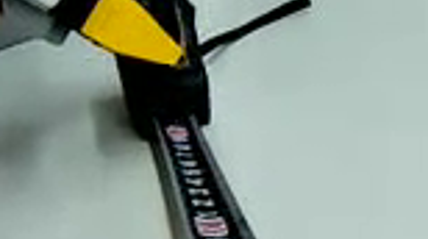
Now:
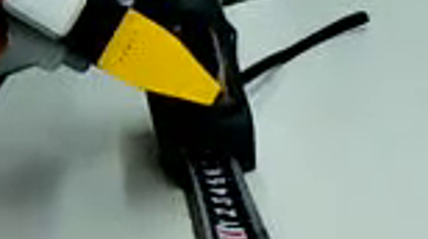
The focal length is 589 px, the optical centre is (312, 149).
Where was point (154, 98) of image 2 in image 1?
[124, 63]
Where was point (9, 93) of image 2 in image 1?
out of view
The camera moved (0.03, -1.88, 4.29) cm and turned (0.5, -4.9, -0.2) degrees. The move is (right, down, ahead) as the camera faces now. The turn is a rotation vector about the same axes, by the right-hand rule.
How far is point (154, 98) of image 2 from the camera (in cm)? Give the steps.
In image 1: (124, 63)
Lens distortion: too large to triangulate
Depth ≈ 25.9 cm
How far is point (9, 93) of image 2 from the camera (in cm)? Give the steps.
In image 1: out of view, so can't triangulate
Depth ≈ 52.4 cm
